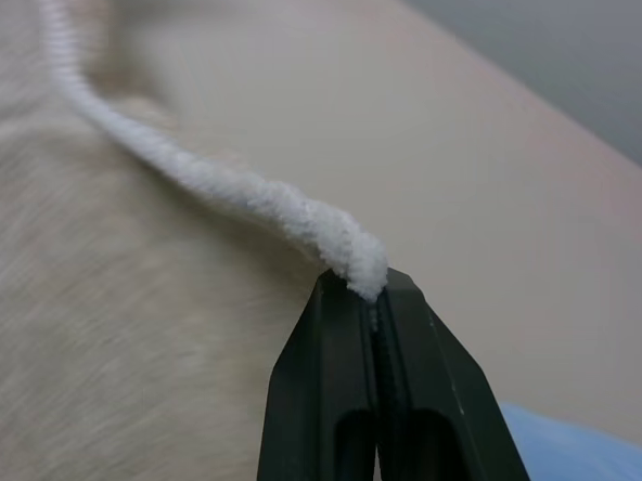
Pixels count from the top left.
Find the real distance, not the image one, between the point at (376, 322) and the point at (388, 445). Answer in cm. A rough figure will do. 2 cm
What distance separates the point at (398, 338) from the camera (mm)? 68 mm
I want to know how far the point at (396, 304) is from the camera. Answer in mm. 73 mm
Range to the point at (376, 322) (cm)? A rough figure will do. 7 cm
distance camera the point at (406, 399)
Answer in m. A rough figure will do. 0.06 m
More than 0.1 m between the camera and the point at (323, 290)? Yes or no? no
